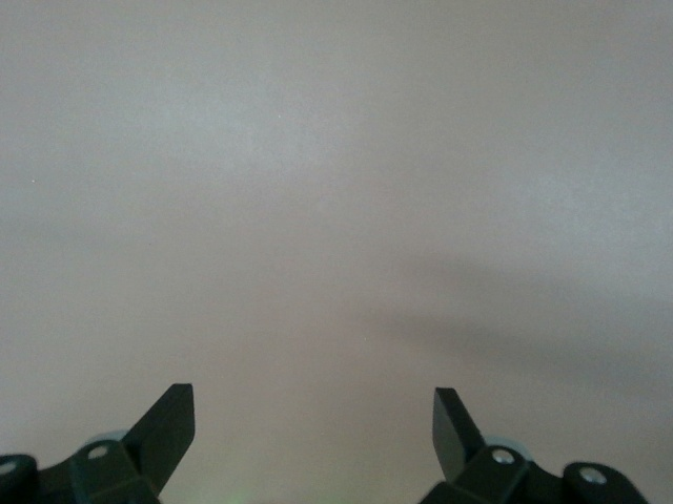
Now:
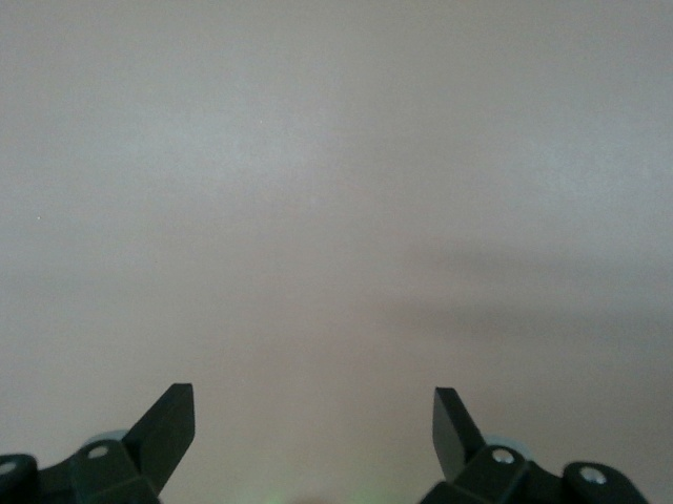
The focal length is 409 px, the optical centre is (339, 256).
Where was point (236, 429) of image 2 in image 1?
[210, 425]
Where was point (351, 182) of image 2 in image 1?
[363, 190]
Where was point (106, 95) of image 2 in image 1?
[122, 65]
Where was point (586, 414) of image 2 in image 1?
[564, 454]
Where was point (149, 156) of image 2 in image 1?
[158, 135]
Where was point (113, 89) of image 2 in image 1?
[129, 60]
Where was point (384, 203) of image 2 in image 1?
[393, 216]
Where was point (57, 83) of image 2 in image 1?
[71, 45]
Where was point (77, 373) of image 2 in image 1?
[53, 346]
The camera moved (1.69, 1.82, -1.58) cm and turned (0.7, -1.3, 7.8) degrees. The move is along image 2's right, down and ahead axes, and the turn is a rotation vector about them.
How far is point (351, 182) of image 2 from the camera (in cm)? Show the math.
Same point in image 1: (363, 190)
Lens distortion: small
Without the rotation = (363, 190) rotated by (-0.7, 1.3, -7.8) degrees = (363, 192)
Shift in x = 363 − 351 = 12 px
Pixels from centre = 363 − 339 = 24 px
Depth = (focal length × move right − pixels from centre × move ahead) / shift = (409 × 1.69 − 24 × (-1.58)) / 12 = (691.21 − (-37.92)) / 12 = 729.13 / 12 = 60.8 cm
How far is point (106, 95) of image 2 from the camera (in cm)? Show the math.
Same point in image 1: (122, 65)
Lens distortion: small
Without the rotation = (122, 65) rotated by (-0.7, 1.3, -7.8) degrees = (112, 103)
Shift in y = 103 − 95 = 8 px, too small to triangulate
Estimated depth ≈ 61.5 cm
